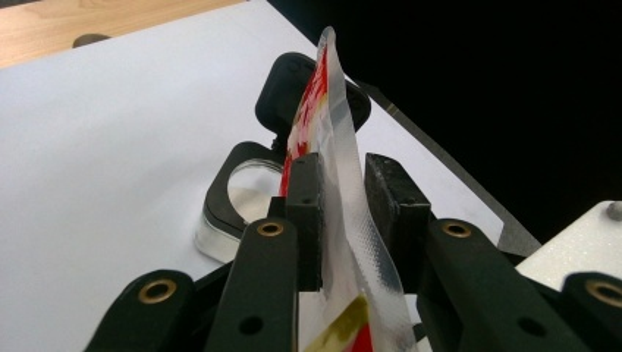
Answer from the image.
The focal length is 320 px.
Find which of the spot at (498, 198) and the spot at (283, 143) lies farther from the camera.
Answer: The spot at (498, 198)
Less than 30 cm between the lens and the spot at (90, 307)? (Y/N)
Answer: Y
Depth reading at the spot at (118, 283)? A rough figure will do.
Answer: 24 cm
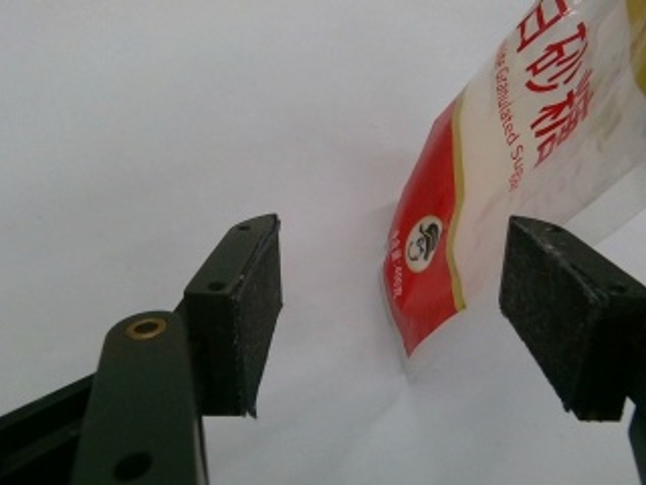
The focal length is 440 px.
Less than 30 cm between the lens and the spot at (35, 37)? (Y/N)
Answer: Y
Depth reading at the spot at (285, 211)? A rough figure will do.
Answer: 21 cm
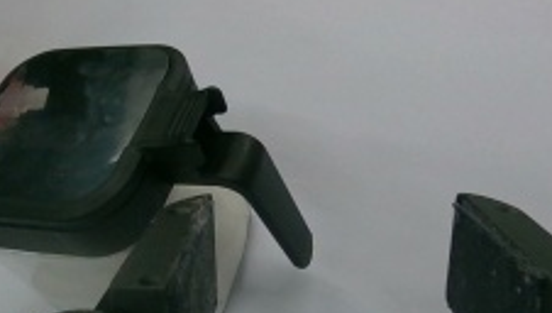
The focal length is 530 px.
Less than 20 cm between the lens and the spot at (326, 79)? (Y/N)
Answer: N
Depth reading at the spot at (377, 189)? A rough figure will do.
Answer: 23 cm
